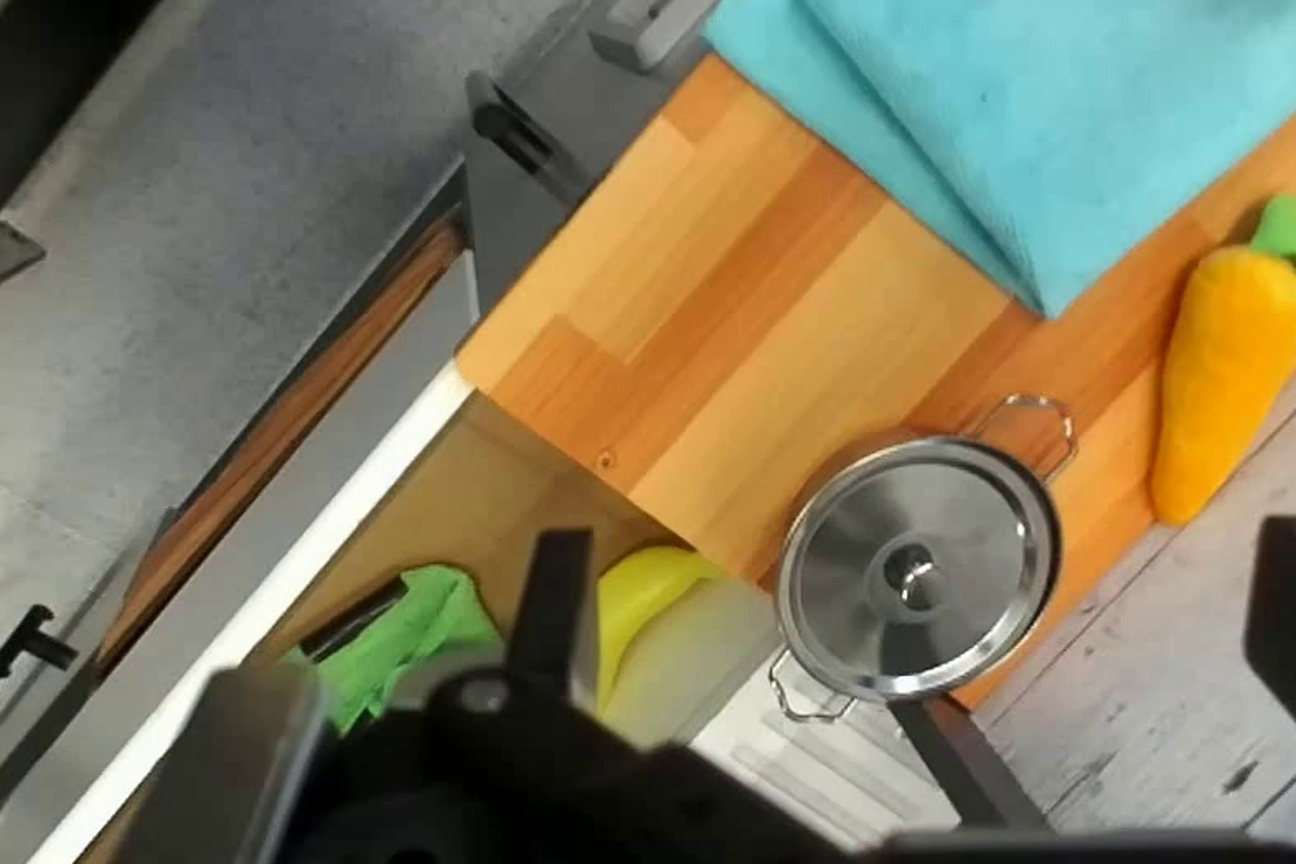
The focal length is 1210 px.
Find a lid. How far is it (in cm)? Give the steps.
Pixel: (919, 544)
Opposite edges: (778, 590), (1058, 544)
Span in pixels = √((1058 - 778)² + (590 - 544)²) = 284 px
True span ≈ 9.9 cm
Depth = focal length · true span / span in pixels = 1210 · 9.9 / 284 = 42.2 cm
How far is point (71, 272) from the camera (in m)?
0.903
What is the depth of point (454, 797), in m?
0.106
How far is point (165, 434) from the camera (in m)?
0.954
